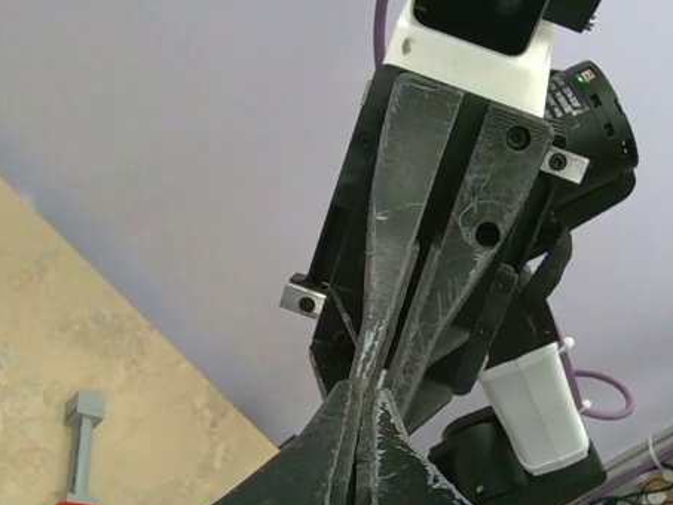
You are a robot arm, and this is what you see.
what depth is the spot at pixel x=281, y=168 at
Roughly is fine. 84 cm
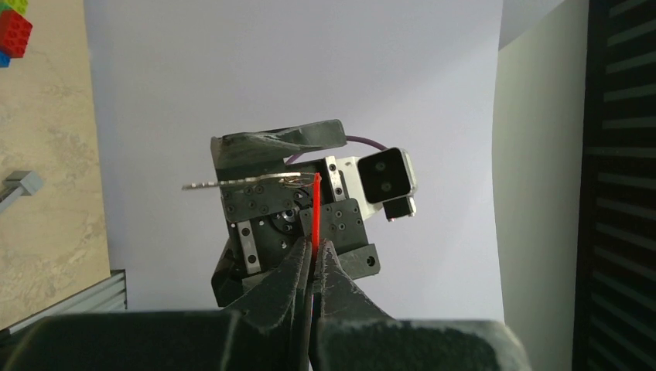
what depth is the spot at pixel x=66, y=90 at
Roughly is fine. 67 cm
